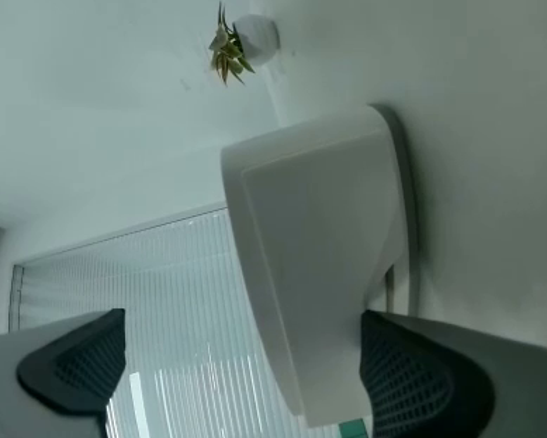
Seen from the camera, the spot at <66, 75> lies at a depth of 30.1 centimeters.
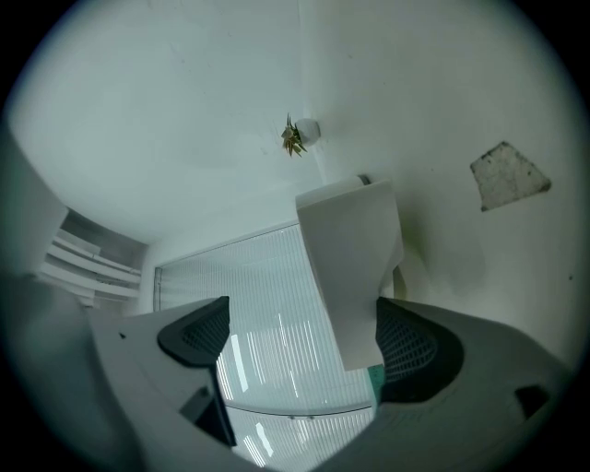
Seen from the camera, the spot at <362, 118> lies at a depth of 9.7 centimeters.
